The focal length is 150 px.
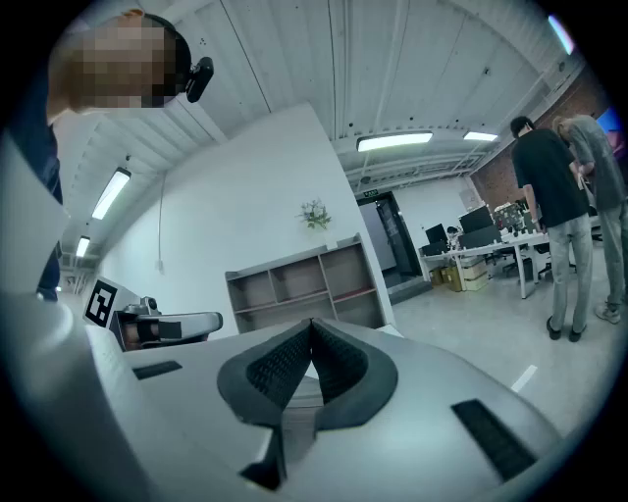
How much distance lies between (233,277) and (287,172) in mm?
864

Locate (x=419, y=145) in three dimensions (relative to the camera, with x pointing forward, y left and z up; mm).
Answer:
(2174, -2064, 2038)

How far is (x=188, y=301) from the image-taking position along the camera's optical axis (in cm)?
101.0

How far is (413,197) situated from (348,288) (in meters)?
4.020

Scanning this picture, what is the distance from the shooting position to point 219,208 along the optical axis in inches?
42.98

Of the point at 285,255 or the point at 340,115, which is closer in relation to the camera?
the point at 285,255

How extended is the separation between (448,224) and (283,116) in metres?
4.580

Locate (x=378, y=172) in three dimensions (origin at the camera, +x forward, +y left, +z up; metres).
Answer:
(2.689, -1.319, 1.590)

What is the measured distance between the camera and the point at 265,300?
947 mm

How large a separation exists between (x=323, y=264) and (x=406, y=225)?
3.527 m

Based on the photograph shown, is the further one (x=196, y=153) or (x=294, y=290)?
(x=196, y=153)

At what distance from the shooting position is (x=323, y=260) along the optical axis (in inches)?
37.08

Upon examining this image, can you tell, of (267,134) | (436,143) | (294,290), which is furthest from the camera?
(436,143)

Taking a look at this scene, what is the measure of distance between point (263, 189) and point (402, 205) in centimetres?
380.3

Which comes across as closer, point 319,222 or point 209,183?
point 319,222

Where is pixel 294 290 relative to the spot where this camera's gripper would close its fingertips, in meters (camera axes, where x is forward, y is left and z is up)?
(0.837, 0.116, -0.215)

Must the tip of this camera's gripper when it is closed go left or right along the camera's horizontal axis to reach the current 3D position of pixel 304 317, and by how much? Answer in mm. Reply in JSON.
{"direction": "left", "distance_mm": 51}

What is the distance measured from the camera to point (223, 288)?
990 millimetres

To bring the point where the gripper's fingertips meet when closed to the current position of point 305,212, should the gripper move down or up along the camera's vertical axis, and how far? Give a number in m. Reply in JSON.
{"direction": "up", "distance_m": 0.256}

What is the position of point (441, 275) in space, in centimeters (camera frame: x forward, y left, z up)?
(288.0, -304.2, -60.5)

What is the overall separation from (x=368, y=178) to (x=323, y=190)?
6.643 ft

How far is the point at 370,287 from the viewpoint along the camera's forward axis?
0.825m

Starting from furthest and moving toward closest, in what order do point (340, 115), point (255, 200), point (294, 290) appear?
point (340, 115) > point (255, 200) > point (294, 290)

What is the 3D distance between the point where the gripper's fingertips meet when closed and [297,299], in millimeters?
733

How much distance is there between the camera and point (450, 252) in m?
2.208

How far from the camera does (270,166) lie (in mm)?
1091

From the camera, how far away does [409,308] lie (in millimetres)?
2433
